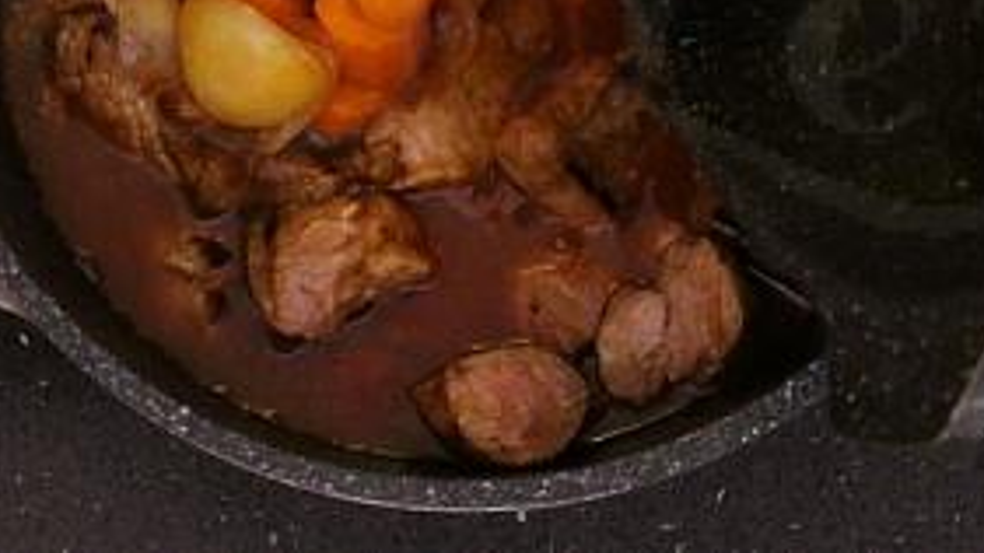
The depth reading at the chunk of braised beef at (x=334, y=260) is 859 mm.
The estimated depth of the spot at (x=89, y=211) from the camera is 891 mm.
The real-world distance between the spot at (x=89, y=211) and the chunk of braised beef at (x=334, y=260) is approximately 72 mm.
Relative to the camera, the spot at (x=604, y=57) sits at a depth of 876 mm.
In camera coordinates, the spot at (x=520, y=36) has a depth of 878 mm.
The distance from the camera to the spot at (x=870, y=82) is 822 mm.
